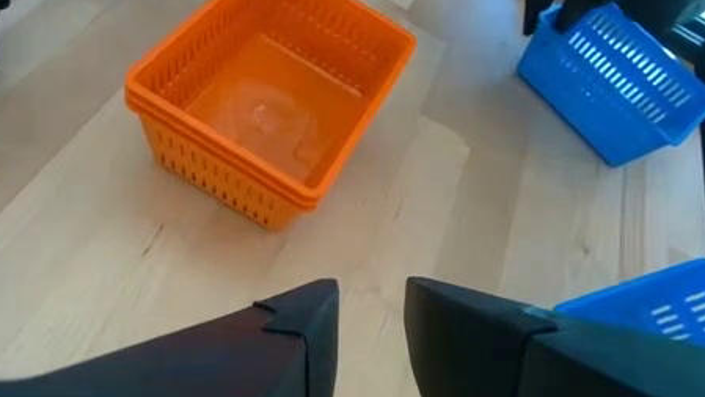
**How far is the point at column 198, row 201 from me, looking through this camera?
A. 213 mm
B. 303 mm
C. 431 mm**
B.

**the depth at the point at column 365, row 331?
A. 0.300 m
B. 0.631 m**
A.

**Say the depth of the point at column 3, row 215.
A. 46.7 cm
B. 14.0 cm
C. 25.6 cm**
C.

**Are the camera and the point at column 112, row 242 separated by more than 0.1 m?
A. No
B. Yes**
B.

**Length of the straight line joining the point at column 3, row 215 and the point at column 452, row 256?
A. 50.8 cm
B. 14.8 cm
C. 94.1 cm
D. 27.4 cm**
D.

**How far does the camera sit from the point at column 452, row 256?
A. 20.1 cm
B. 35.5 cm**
B.

